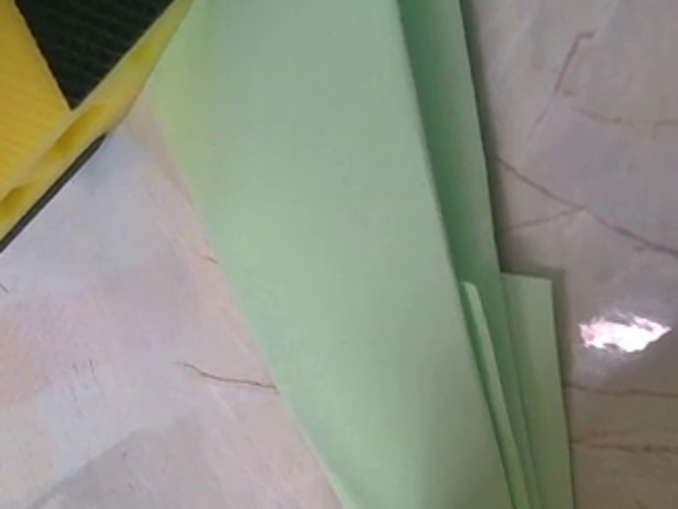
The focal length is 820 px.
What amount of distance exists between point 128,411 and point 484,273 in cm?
9.2

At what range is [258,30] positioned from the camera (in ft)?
0.27

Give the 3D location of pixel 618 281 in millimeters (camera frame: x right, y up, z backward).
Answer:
(21, -2, -60)

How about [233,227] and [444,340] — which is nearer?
[444,340]

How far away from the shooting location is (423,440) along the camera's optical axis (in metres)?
0.08

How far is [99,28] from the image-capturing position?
83 millimetres

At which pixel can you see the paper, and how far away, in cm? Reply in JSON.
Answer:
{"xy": [344, 231], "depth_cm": 8.1}

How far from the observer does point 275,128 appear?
0.275 feet

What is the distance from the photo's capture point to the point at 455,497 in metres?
0.08

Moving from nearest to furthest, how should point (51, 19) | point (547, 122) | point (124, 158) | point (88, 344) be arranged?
point (547, 122)
point (51, 19)
point (124, 158)
point (88, 344)

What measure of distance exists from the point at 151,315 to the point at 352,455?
0.148 ft

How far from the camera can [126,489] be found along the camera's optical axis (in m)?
0.16

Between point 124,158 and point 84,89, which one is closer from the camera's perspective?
point 84,89

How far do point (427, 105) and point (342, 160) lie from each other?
0.01 m

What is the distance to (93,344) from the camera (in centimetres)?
14.6

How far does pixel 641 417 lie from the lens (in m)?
0.06

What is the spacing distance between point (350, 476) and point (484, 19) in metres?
0.06

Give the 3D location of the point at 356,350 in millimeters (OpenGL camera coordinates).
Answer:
(2, -10, -86)
